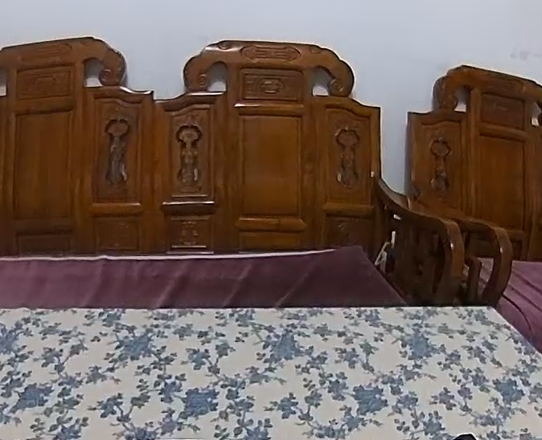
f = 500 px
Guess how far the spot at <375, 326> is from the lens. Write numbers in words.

Eighty-four centimetres

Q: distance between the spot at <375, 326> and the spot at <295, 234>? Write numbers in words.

Seventy centimetres

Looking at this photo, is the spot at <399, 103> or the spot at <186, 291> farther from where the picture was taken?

The spot at <399, 103>

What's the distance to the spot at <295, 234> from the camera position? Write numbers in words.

One hundred fifty-two centimetres

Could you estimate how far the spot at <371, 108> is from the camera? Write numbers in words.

One hundred fifty-four centimetres

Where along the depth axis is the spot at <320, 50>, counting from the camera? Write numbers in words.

One hundred fifty centimetres

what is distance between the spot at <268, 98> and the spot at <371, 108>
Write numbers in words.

Thirty-three centimetres

